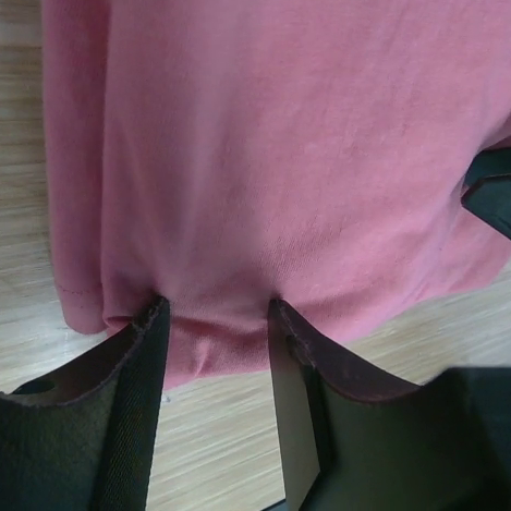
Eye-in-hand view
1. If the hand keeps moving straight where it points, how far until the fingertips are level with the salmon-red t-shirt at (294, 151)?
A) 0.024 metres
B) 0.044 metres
A) 0.024 metres
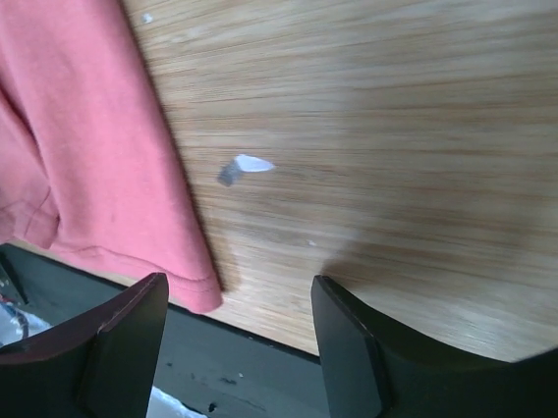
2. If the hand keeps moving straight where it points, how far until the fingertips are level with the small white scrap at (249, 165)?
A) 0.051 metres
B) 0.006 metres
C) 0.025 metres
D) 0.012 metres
C) 0.025 metres
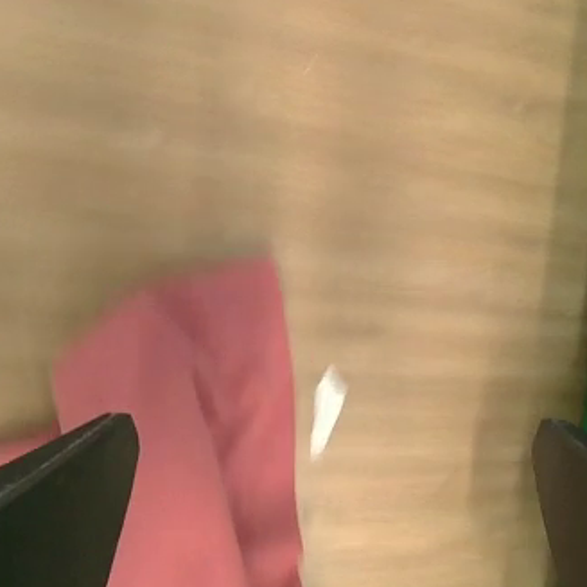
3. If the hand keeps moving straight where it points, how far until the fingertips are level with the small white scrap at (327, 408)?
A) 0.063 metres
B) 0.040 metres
A) 0.063 metres
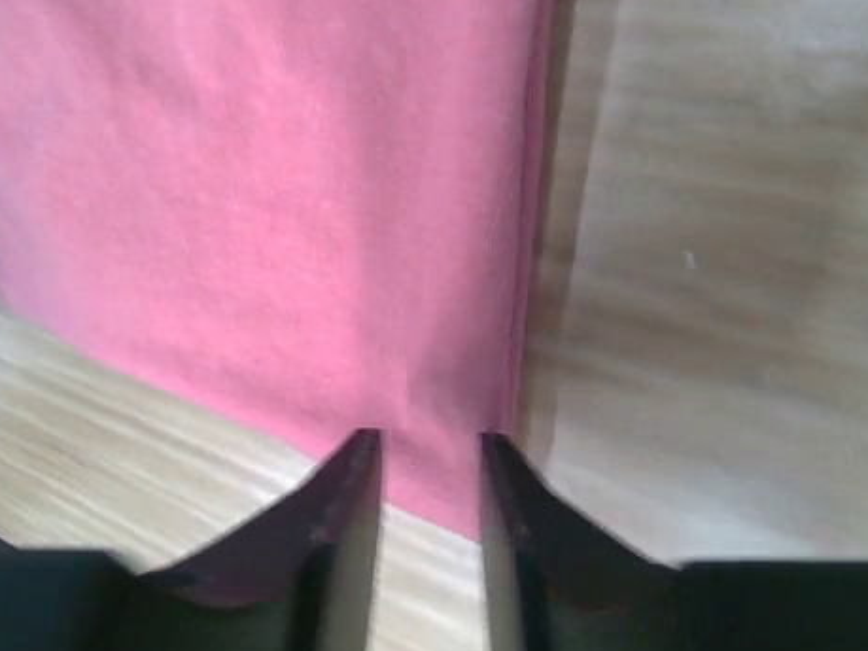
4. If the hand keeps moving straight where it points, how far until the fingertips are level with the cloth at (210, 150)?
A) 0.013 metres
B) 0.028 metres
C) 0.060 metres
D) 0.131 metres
C) 0.060 metres
